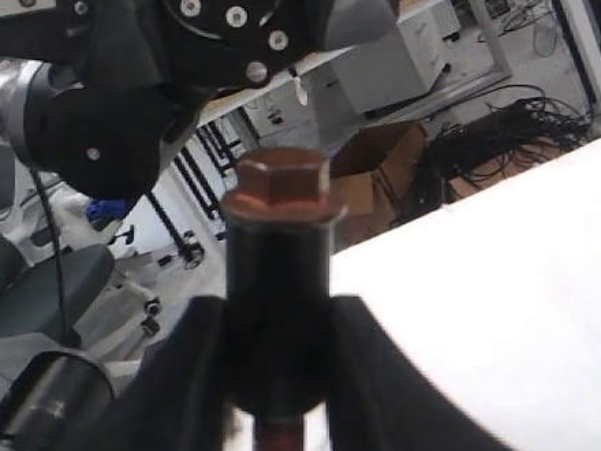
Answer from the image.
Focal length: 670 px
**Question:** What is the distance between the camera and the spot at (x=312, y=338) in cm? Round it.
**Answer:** Depth: 11 centimeters.

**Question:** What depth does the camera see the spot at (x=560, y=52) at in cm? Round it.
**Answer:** It's about 284 centimeters away.

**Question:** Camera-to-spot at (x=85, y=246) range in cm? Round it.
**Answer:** Depth: 247 centimeters.

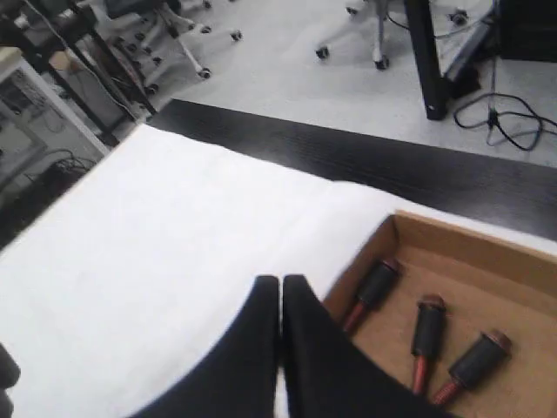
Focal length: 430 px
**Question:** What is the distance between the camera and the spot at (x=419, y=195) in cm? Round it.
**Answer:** Depth: 40 centimeters.

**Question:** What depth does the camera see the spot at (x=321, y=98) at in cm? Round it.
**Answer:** It's about 188 centimeters away.

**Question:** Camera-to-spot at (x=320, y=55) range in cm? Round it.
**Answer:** Depth: 210 centimeters.

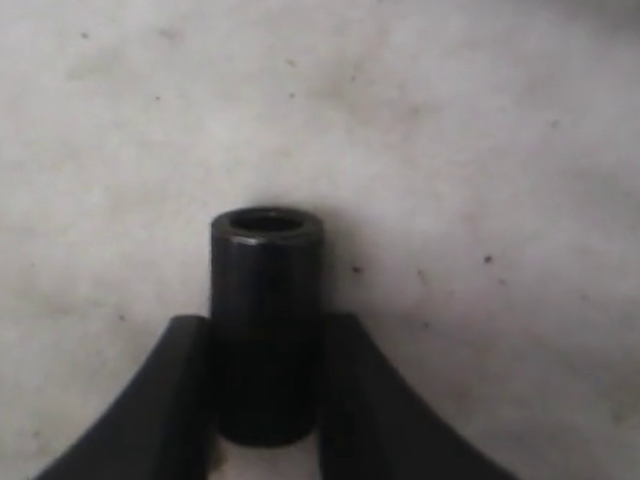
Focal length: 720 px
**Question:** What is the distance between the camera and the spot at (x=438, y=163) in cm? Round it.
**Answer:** Depth: 11 centimeters.

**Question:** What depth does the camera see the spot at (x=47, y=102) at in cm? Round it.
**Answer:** It's about 12 centimeters away.

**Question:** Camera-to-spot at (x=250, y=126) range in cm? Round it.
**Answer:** Depth: 11 centimeters.

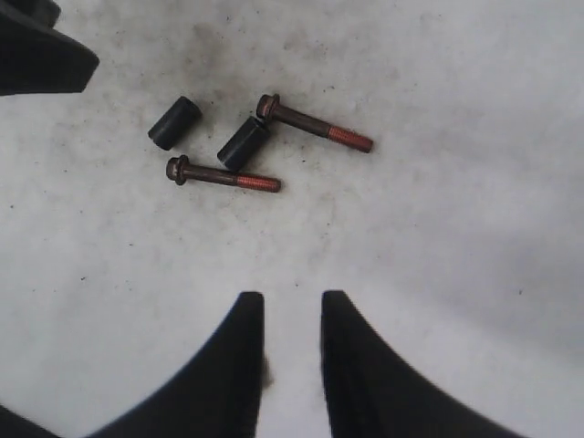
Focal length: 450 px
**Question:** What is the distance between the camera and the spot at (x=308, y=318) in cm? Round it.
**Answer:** Depth: 29 centimeters.

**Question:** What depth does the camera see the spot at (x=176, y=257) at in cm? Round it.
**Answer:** It's about 31 centimeters away.

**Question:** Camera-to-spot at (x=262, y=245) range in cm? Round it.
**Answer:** Depth: 29 centimeters.

